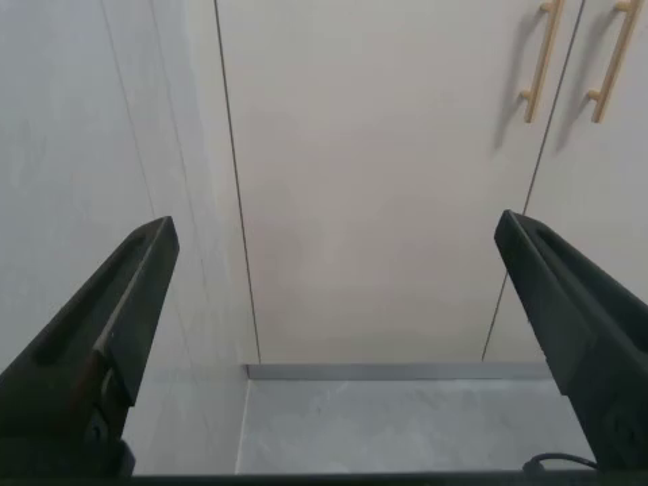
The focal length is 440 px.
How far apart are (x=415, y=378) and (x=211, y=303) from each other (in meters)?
0.497

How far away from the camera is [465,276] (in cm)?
76.0

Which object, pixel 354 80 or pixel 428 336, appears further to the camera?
pixel 428 336

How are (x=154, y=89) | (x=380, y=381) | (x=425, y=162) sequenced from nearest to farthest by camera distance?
1. (x=154, y=89)
2. (x=425, y=162)
3. (x=380, y=381)

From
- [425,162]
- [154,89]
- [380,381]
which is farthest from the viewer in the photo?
[380,381]

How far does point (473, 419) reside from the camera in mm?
850

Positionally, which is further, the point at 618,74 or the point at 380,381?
the point at 380,381

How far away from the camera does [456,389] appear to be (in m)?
0.909

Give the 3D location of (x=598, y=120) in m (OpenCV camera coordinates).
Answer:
(0.354, -0.158, 0.583)

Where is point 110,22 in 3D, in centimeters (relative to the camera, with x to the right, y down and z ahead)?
(-17.6, -18.1, 35.6)

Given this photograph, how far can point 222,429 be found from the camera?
67.1 cm

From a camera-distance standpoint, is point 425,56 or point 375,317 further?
point 375,317

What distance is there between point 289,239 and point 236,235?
0.271 feet

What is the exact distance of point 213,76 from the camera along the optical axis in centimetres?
55.2

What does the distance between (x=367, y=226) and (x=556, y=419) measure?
554 millimetres

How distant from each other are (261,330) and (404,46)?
0.519 meters

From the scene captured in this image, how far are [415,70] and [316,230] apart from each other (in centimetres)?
26.6

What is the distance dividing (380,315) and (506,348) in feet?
0.939

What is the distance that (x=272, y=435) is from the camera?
2.600 feet

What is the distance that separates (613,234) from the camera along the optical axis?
28.53 inches

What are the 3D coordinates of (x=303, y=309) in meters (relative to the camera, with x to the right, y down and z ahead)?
(-0.038, 0.118, 0.779)

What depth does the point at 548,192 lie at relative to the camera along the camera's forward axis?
2.220ft

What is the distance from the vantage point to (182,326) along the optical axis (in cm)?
51.9
